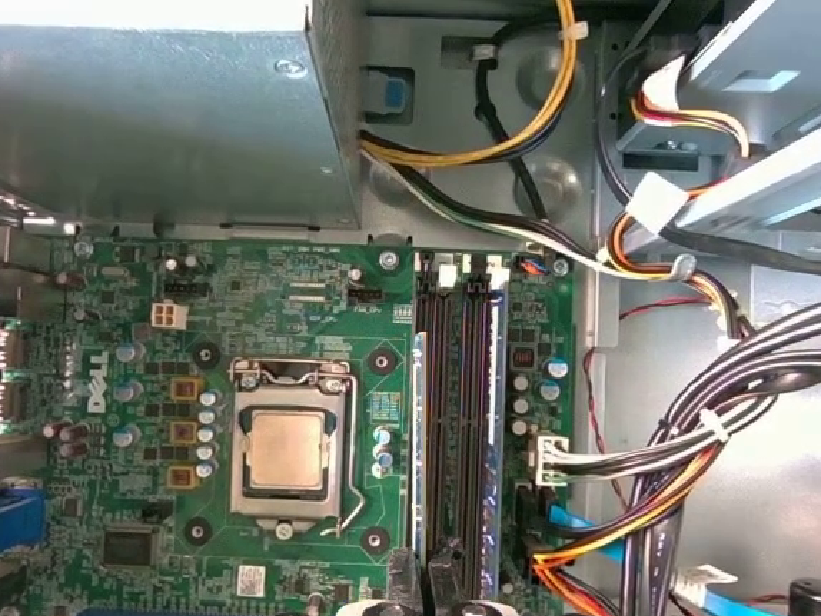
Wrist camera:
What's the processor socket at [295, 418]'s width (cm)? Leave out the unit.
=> 4.9
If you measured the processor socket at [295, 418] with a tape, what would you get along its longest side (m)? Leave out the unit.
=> 0.071
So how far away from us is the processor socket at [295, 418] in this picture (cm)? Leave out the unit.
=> 23.6
